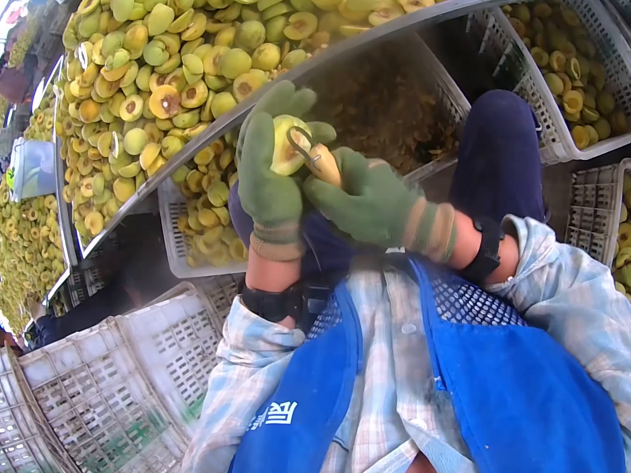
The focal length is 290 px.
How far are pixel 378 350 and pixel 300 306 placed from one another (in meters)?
0.13

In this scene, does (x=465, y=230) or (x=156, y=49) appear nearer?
(x=465, y=230)

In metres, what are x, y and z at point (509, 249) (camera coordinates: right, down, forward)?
(0.176, 0.012, 0.226)

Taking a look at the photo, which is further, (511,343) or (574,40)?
(574,40)

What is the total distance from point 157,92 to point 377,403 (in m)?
0.57

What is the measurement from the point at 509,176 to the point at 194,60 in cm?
54.4

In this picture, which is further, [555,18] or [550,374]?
[555,18]

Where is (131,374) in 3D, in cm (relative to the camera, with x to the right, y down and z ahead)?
(-39.5, 28.1, 47.5)

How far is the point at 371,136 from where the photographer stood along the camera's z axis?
699mm

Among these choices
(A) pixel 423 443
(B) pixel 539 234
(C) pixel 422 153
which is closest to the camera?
(A) pixel 423 443

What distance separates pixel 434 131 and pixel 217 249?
62.4 centimetres

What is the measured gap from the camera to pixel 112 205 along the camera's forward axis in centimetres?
62.8

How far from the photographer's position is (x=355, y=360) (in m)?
0.20

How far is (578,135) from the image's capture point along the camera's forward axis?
43.9 centimetres

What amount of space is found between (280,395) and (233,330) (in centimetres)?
13.0

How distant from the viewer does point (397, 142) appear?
2.212 feet

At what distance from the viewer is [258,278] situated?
0.30 meters

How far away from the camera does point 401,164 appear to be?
67.6 cm

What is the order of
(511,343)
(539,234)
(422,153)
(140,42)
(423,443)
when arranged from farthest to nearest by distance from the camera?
(422,153), (140,42), (539,234), (511,343), (423,443)

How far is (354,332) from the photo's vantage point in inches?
8.76

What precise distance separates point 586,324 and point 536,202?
23.1cm

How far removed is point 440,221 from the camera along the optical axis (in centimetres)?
23.0

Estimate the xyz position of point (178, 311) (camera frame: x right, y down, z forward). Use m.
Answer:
(-0.339, 0.179, 0.646)
